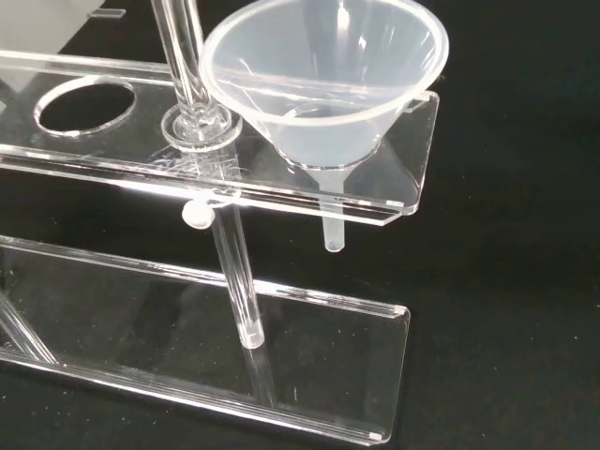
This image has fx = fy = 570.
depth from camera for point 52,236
approximately 18 in
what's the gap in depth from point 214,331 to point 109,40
approximately 11 in
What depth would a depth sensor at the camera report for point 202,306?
approximately 16 in
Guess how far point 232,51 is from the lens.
approximately 9 in
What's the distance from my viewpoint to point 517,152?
approximately 20 in
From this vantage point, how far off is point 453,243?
approximately 17 in
